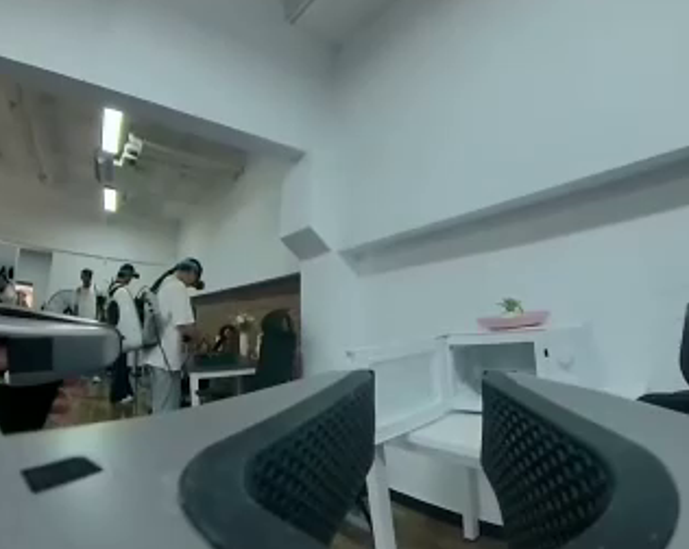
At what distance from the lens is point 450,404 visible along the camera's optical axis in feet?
3.327

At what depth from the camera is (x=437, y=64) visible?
1.445 meters

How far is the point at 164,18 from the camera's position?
5.334 feet

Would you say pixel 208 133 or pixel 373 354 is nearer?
pixel 373 354

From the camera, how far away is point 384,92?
178.4 centimetres

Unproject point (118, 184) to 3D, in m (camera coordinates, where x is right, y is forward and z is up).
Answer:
(-3.476, 4.615, 1.205)

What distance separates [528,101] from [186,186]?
505.2cm

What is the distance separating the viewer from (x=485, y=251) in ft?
4.550

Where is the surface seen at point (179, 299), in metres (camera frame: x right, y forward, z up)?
(-1.162, 2.339, -0.199)

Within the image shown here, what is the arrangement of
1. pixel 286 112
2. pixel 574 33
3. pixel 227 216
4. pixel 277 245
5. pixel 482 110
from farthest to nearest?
1. pixel 227 216
2. pixel 277 245
3. pixel 286 112
4. pixel 482 110
5. pixel 574 33

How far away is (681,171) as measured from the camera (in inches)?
27.63

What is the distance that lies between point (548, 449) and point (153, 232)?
20.951 feet

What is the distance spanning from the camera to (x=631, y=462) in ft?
0.155

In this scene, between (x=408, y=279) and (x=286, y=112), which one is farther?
(x=286, y=112)

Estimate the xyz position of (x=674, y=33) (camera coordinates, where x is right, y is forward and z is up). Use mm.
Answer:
(1066, 541, 770)

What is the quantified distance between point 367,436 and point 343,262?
1.987m

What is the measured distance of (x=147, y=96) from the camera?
1605 millimetres

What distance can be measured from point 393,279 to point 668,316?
1.357 meters

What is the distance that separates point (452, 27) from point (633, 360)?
1.793m

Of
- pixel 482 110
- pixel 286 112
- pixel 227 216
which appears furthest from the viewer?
pixel 227 216

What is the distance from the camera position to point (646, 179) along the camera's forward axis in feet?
2.652

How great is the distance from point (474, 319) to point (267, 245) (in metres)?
2.186
